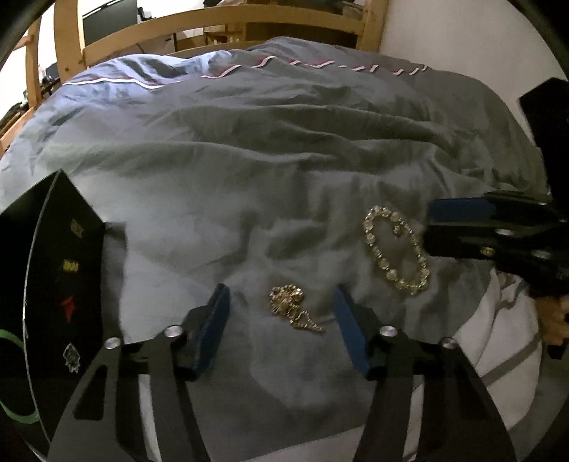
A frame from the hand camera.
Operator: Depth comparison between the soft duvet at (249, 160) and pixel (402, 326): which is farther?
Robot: The soft duvet at (249, 160).
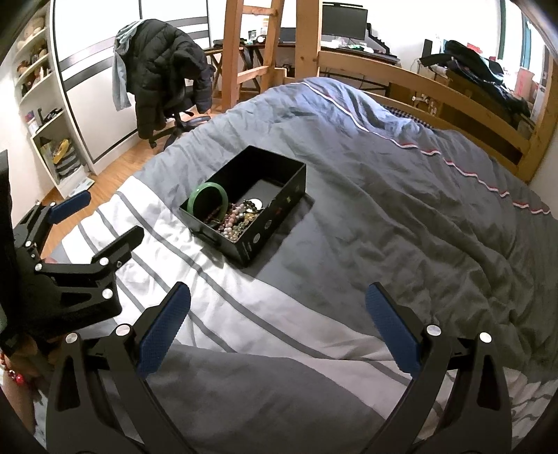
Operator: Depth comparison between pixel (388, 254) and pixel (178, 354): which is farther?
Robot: Pixel (388, 254).
